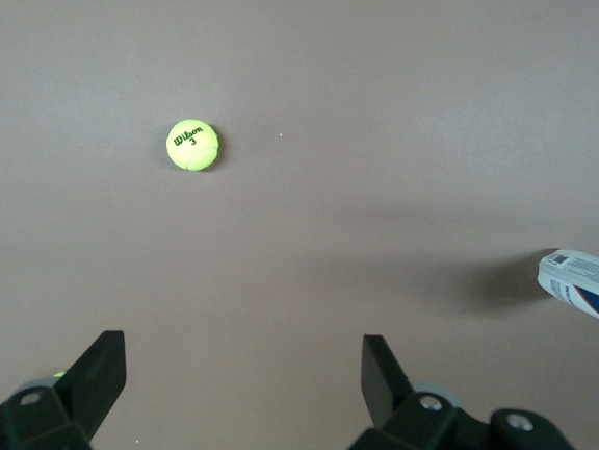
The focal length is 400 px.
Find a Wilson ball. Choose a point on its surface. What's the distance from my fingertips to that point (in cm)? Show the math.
Where the fingertips would meet: pixel (244, 357), depth ≈ 16.4 cm
Wilson ball: pixel (191, 144), depth ≈ 52.4 cm
Ahead = object depth - fingertip depth = 52.4 - 16.4 = 36.0 cm
Right of the fingertips ≈ -9.1 cm
Down from the fingertips ≈ -14.0 cm
Distance = √(ahead² + right² + down²) = √(36.0² + (-9.1)² + (-14.0)²) = 39.7 cm
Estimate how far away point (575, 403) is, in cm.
62.2
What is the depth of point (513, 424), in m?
0.09
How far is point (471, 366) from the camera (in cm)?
61.6
